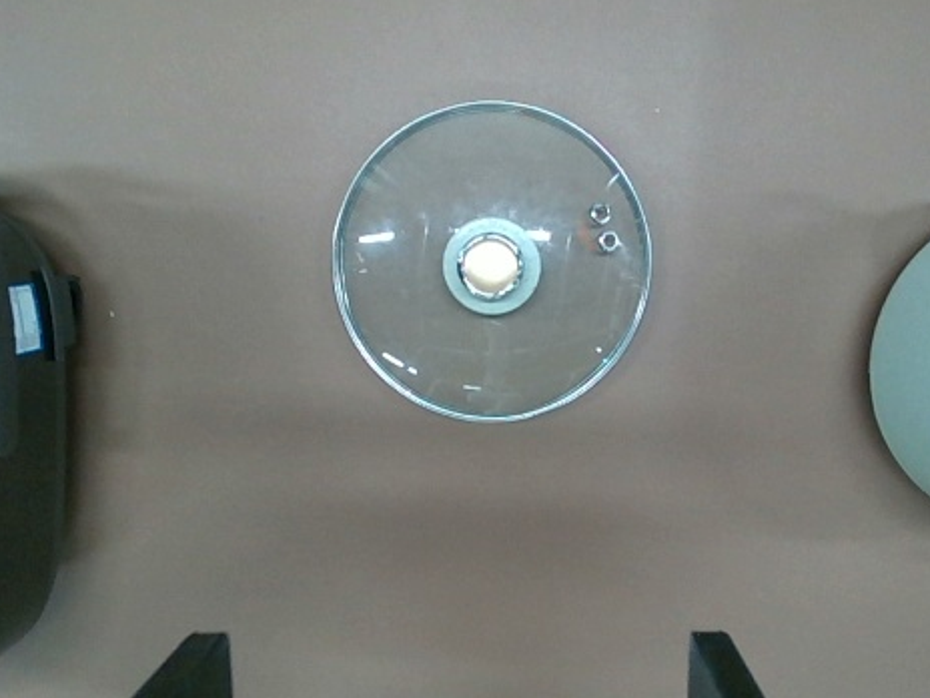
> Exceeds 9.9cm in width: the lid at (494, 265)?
yes
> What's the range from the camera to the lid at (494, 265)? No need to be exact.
roughly 0.54m
